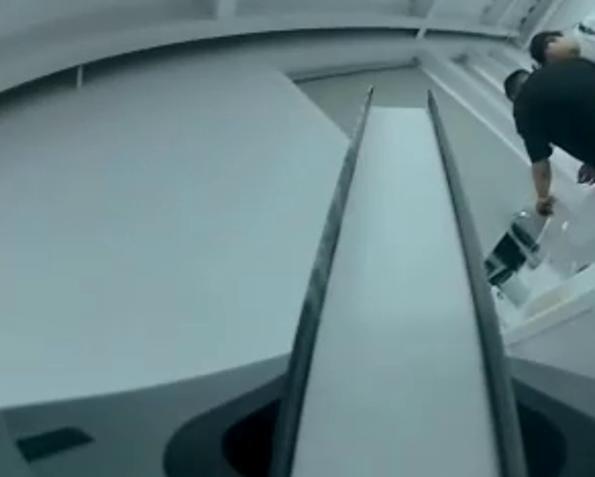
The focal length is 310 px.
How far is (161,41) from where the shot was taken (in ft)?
4.114

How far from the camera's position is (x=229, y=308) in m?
0.862

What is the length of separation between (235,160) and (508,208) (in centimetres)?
155.5

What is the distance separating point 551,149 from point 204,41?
177.9cm

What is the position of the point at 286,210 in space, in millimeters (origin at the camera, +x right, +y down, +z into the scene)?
(-38, -91, 1059)

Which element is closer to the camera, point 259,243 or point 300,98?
point 259,243

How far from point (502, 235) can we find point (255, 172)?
52.31 inches

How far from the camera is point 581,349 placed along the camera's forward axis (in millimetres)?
656

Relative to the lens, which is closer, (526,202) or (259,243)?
(259,243)

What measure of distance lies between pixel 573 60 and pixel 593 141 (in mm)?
398

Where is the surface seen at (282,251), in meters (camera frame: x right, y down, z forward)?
(-0.047, 0.040, 0.976)

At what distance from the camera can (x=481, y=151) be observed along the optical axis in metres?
1.832

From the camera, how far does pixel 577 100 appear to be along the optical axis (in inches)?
28.67

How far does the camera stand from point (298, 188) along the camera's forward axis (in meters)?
1.116

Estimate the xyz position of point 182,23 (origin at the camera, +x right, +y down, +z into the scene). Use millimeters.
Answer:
(-572, -917, 1244)

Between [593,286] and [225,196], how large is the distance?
1.133 m

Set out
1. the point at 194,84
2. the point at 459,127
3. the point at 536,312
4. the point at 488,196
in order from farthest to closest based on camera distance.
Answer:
the point at 459,127
the point at 488,196
the point at 194,84
the point at 536,312

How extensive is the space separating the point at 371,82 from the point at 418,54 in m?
0.790

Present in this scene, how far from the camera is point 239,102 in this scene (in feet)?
4.293

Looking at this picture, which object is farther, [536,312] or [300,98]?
[300,98]

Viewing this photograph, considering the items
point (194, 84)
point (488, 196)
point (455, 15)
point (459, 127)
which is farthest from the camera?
point (455, 15)

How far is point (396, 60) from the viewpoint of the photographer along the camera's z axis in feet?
7.200

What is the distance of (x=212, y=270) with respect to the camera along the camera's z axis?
0.912m
